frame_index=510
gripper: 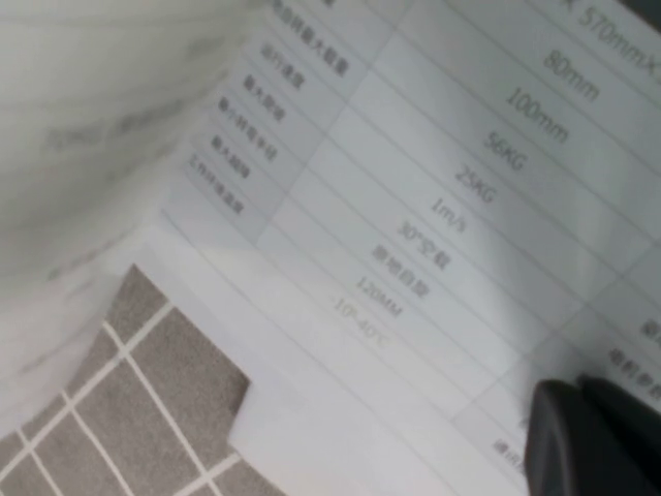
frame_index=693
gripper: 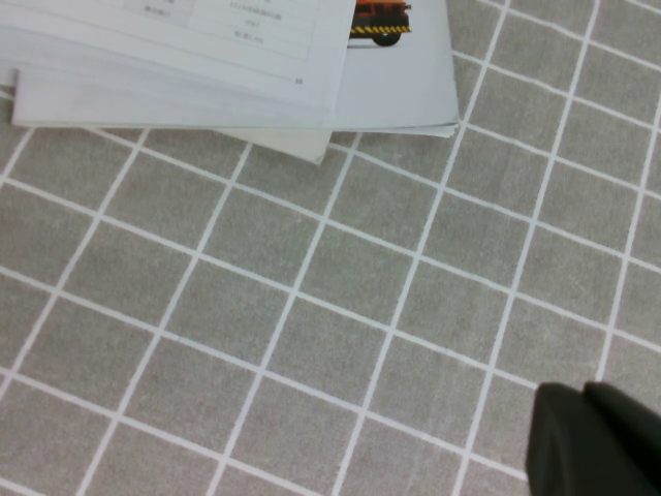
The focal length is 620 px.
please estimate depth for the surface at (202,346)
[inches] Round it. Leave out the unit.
11
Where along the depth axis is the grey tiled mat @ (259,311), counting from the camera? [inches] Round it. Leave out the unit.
11
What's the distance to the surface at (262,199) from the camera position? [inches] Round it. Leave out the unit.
12
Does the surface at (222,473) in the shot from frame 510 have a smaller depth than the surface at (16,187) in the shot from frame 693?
yes
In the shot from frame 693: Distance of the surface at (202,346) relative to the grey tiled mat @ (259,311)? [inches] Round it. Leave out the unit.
1
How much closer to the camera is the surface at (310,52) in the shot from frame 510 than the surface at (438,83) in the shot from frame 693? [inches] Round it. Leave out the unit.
8
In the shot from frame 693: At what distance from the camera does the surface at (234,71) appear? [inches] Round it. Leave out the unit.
12
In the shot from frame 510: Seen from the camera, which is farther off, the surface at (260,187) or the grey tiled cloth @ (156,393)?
grey tiled cloth @ (156,393)
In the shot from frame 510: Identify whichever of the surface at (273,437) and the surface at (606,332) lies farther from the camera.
surface at (273,437)
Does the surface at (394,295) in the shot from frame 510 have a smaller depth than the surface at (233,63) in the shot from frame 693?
yes
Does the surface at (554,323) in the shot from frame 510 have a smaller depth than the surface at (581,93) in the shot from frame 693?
yes
